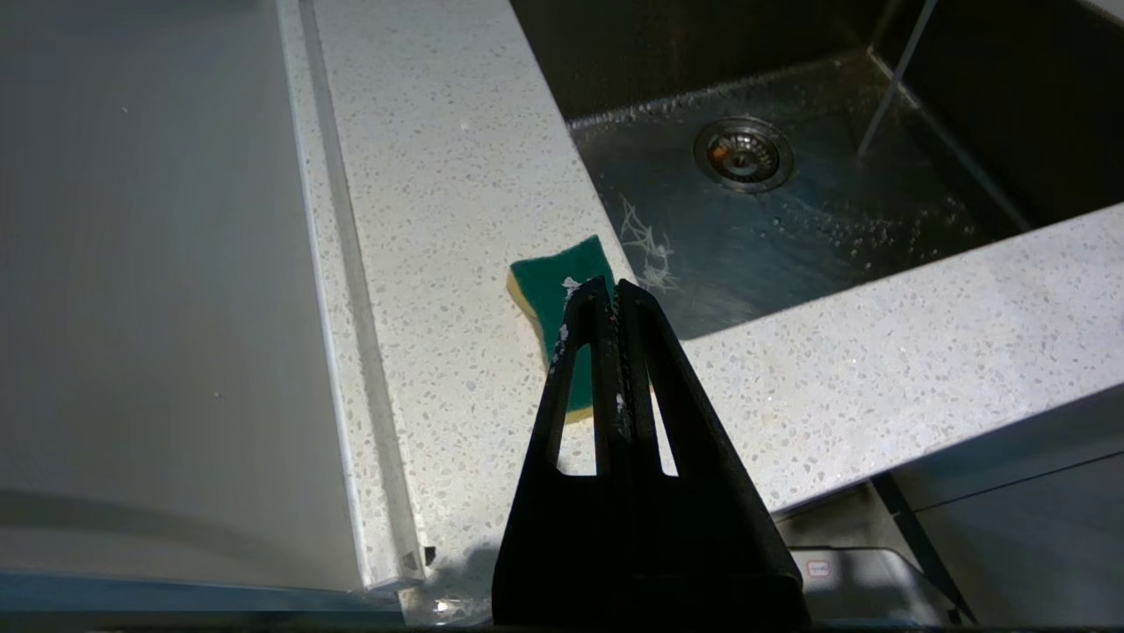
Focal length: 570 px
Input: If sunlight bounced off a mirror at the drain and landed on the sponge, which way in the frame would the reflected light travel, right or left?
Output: Left
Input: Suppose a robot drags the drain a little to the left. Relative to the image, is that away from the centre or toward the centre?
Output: Toward the centre
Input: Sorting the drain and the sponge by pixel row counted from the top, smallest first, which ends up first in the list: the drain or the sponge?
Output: The drain
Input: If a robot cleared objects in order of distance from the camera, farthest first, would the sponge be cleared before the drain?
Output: No
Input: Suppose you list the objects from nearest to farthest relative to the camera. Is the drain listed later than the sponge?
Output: Yes
